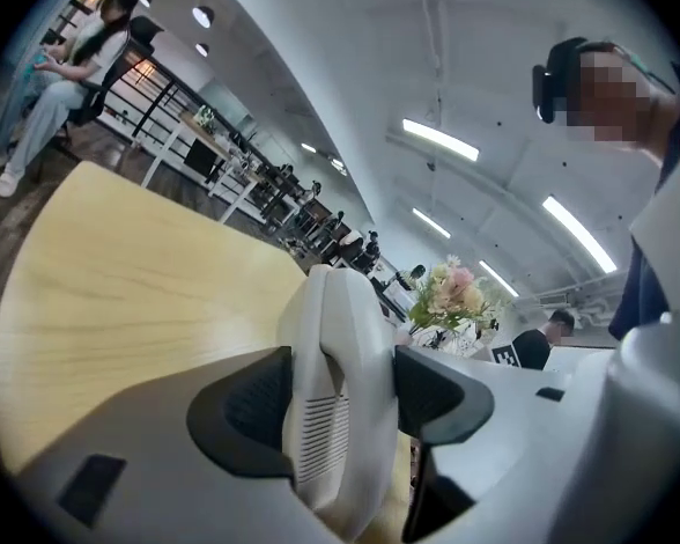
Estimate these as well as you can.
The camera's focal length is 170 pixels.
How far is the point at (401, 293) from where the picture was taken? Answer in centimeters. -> The depth is 215.3 cm.
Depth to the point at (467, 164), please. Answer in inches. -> Approximately 99.3 in.
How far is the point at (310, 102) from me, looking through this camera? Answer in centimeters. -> Somewhere near 210.2 cm.
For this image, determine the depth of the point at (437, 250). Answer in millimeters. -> That's 4875 mm.
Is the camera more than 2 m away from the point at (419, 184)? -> yes
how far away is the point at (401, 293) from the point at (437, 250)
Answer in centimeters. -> approx 361.1 cm
